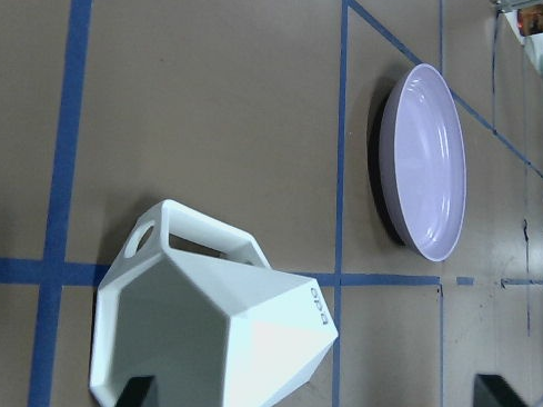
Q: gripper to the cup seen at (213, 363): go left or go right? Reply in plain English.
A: For alignment with the cup seen at (213, 363), the direction of travel is left.
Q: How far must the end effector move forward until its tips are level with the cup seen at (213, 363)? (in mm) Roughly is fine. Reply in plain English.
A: The forward distance from the fingertips along the gripper's pointing direction to the cup seen at (213, 363) is 30 mm.
